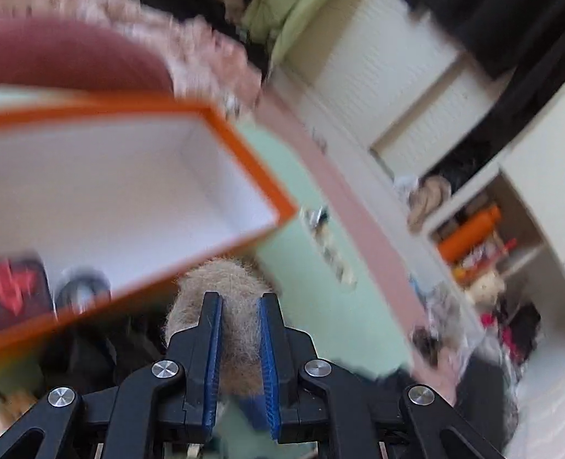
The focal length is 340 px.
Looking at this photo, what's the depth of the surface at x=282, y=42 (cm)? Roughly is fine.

102 cm

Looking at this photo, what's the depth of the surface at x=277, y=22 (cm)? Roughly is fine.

101 cm

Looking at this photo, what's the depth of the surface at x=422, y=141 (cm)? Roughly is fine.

95 cm

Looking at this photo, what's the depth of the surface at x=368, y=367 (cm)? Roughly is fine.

31 cm

